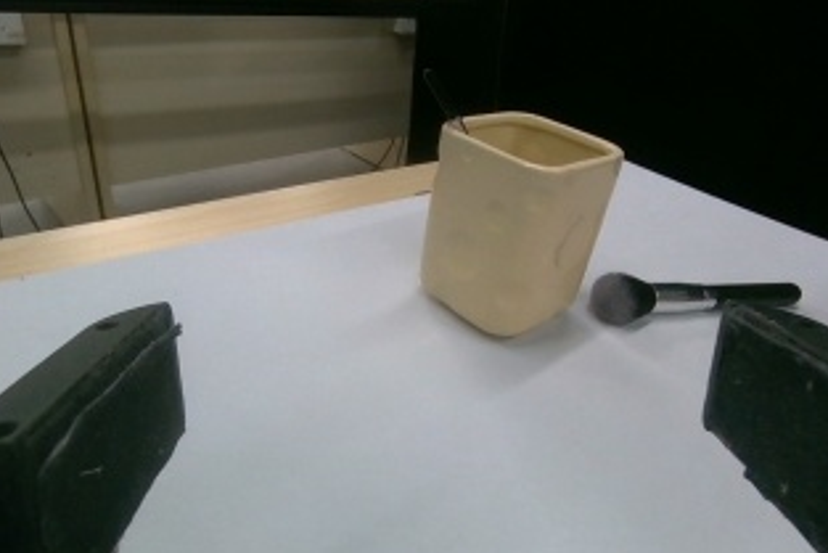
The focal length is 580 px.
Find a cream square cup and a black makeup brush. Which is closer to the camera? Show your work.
Cream square cup: at (517, 215), depth ~ 29.0 cm
Black makeup brush: at (681, 295), depth ~ 37.3 cm
Depths: 29.0 < 37.3
Closer to the camera: cream square cup
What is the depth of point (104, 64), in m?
1.28
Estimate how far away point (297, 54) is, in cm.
155.7
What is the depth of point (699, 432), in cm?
29.0
